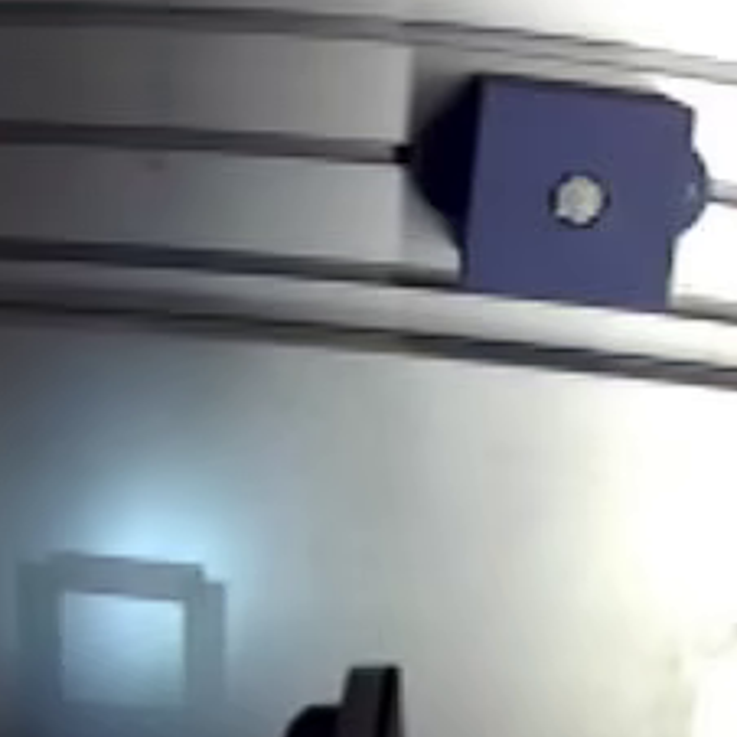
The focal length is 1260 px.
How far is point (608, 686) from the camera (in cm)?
57.4
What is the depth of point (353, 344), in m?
0.504
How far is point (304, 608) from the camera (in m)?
0.552
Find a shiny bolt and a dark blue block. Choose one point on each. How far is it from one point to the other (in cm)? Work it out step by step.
Shiny bolt: pixel (575, 197), depth ≈ 42.7 cm
Dark blue block: pixel (562, 132), depth ≈ 41.2 cm
Offset in the image plane ≈ 2.0 cm
Depth offset = 42.7 - 41.2 = 1.5 cm
Distance = √(offset in the image plane² + depth offset²) = √(2.0² + 1.5²) = 2.5 cm
